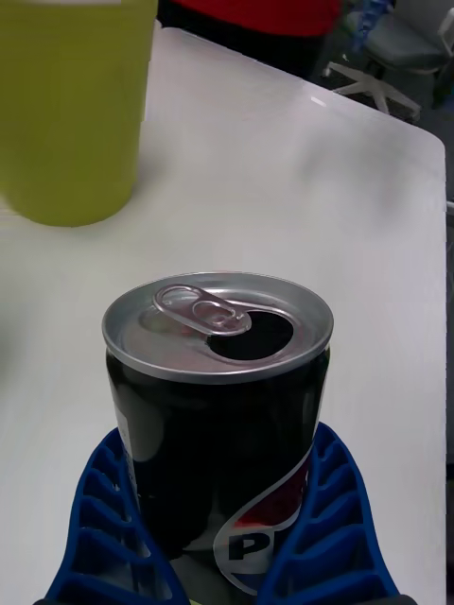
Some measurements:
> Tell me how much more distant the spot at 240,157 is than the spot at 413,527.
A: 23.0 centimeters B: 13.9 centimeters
A
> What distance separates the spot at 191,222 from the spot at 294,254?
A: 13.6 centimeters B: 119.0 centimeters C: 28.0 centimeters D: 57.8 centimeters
A
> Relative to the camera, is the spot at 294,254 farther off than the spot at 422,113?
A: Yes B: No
B
